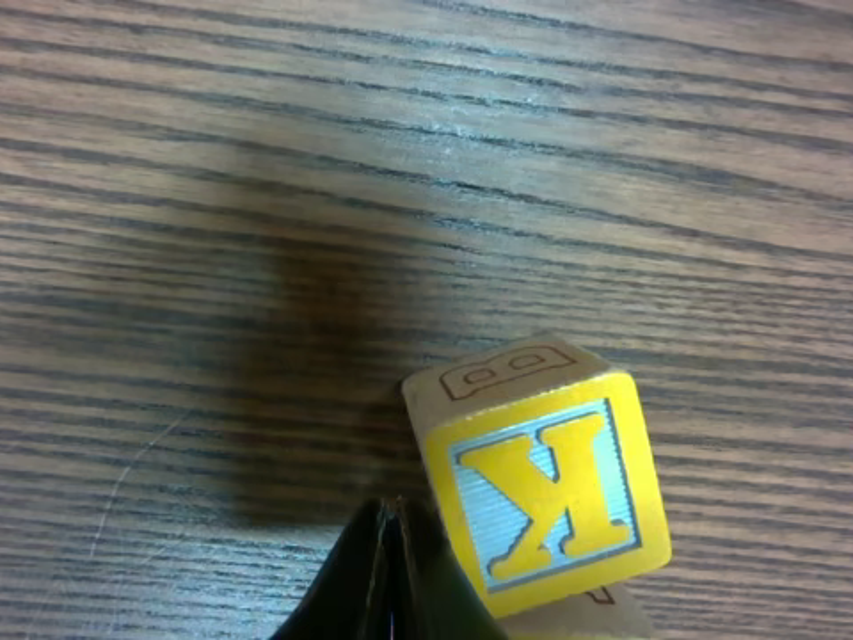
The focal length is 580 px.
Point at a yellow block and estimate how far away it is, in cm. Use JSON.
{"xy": [526, 416], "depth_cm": 7.8}
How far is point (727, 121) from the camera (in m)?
0.103
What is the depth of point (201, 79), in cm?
9.6
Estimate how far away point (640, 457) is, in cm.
7.9
